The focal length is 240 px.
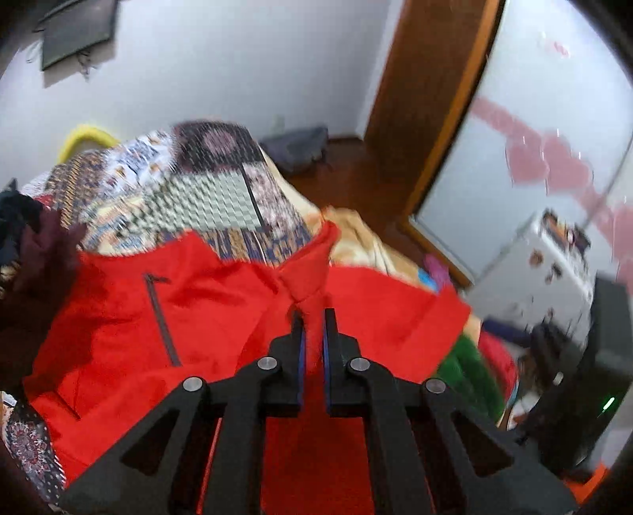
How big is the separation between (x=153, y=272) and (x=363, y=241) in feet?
1.097

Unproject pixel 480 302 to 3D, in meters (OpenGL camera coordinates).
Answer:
(0.764, -0.216, -0.922)

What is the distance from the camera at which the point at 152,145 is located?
1.469ft

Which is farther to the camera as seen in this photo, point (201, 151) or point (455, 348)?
point (201, 151)

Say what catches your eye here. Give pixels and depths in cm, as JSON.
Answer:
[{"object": "red jacket", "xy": [220, 302], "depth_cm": 30.5}]

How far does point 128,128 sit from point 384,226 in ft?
5.044

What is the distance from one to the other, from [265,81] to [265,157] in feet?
3.229

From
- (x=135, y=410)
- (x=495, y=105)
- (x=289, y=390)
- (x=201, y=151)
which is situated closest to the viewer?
(x=289, y=390)

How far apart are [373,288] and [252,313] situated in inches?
6.36

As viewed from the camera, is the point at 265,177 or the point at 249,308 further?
the point at 265,177

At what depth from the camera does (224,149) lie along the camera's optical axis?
55.3cm

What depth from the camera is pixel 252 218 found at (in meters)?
0.454

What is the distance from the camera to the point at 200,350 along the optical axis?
0.825ft

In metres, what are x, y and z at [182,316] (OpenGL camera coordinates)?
(-0.169, -0.078, -0.270)

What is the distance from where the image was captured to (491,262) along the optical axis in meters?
1.028

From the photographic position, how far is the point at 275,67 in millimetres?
1133

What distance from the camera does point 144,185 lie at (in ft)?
1.326

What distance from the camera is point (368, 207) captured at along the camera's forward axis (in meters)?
1.441
